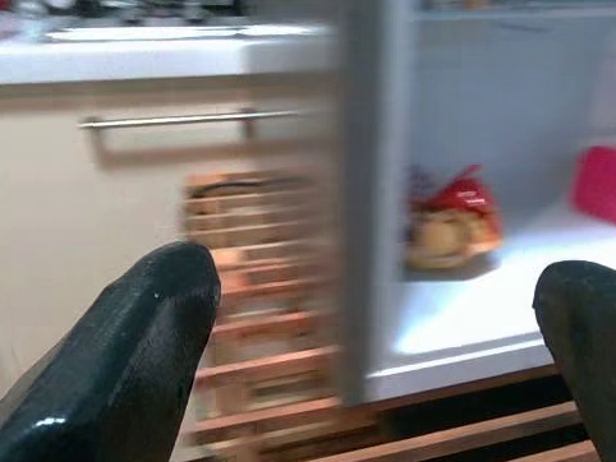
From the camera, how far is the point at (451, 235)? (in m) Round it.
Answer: 0.36m
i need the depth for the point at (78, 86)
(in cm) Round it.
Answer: 60cm
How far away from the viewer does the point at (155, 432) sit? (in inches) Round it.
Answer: 3in
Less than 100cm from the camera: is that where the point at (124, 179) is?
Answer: yes
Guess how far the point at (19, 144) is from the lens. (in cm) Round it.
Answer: 62cm
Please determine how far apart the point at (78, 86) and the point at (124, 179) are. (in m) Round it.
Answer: 0.12m
